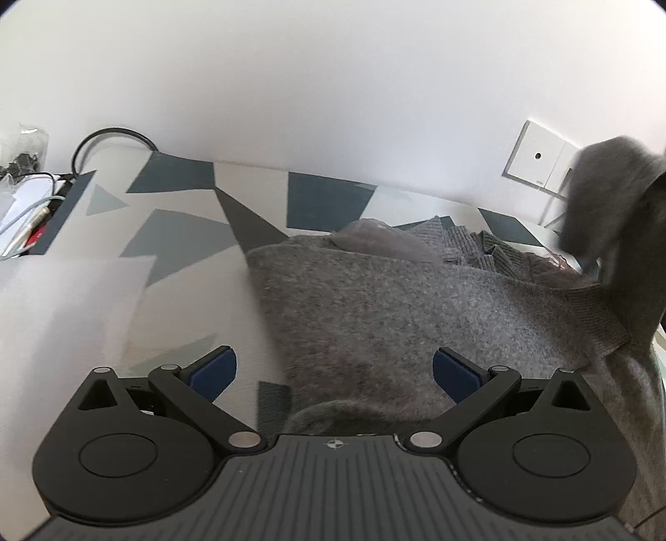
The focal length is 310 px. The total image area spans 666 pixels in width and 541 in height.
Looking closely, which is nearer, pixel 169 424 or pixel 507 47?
pixel 169 424

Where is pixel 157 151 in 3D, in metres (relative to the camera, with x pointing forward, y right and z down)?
(0.324, -0.225, -0.158)

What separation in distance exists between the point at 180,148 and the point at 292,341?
0.993 feet

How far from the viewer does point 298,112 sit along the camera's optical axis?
0.32m

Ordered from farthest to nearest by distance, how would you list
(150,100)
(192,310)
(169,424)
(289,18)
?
(150,100), (289,18), (192,310), (169,424)

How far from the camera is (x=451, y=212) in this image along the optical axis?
37.4cm

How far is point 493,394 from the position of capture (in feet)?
0.25

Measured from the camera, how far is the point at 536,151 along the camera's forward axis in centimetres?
35.1

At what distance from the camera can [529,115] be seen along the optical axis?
1.039 ft

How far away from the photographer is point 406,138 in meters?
0.35

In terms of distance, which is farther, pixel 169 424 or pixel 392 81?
pixel 392 81

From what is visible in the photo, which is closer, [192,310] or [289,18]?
[192,310]

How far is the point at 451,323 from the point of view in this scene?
0.20 meters

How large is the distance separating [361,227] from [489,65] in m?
0.27

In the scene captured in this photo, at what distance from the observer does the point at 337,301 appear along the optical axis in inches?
7.75

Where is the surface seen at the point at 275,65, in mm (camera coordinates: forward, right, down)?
(276, -64, -229)

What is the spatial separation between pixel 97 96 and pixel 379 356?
43.6 cm

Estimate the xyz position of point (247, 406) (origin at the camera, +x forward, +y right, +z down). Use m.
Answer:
(0.161, -0.049, 0.075)

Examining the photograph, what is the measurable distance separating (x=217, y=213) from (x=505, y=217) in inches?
15.55

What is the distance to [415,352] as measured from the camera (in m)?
0.18

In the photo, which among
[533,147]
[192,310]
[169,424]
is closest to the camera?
[169,424]

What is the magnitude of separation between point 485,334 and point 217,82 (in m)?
0.36

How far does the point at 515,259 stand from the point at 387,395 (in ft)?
0.81
